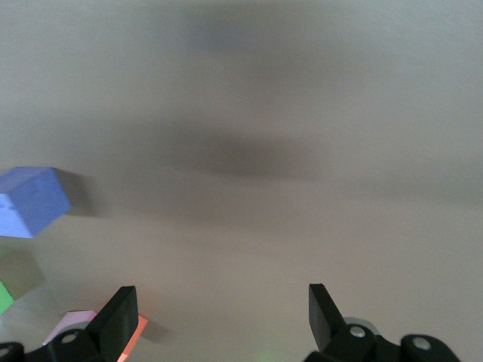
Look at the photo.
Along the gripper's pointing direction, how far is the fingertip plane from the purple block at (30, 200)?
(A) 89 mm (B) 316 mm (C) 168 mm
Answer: C
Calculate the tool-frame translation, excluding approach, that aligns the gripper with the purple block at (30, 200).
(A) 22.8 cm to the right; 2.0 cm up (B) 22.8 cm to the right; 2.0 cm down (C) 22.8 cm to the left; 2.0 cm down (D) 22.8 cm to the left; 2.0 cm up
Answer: D
